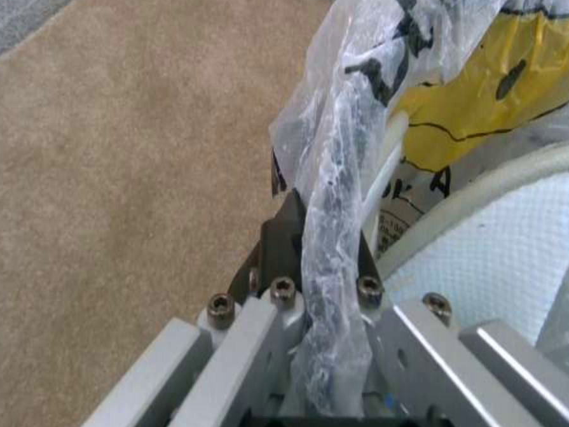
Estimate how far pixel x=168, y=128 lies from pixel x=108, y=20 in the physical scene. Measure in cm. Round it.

22

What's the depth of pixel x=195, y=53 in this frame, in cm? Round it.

59

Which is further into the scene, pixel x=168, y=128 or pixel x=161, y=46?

pixel x=161, y=46

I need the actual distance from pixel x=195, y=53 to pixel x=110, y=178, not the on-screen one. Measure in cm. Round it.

27

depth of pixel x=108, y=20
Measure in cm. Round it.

56

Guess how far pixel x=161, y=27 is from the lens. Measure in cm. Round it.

59

